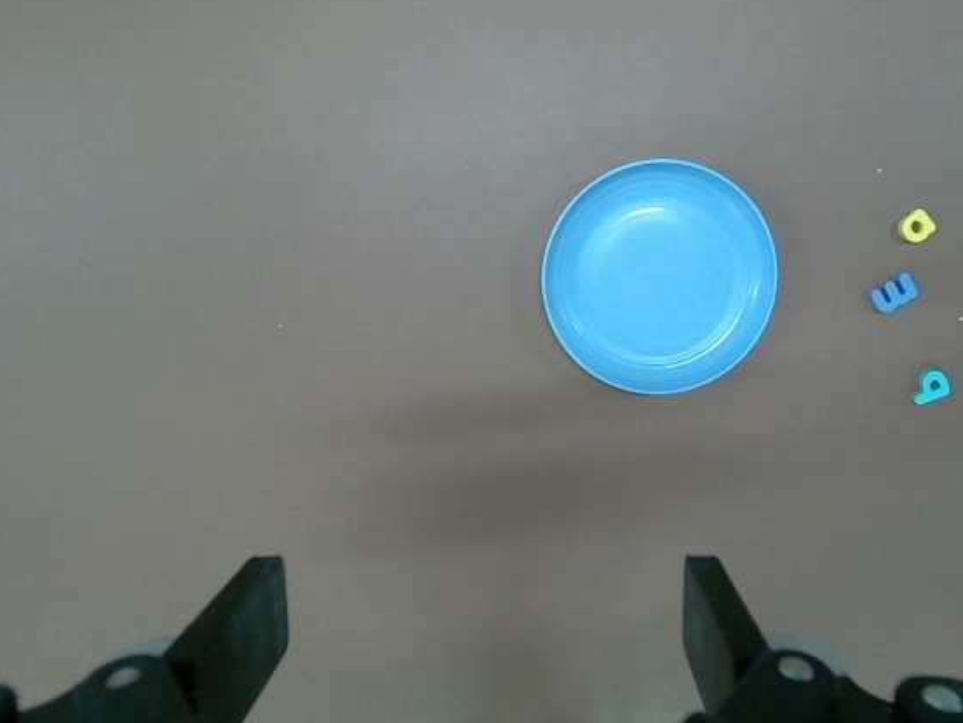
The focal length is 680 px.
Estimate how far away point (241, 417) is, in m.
0.61
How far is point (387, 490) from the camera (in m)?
0.62
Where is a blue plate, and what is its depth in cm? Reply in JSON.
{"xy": [660, 274], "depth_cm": 58.0}
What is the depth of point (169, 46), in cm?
57.1
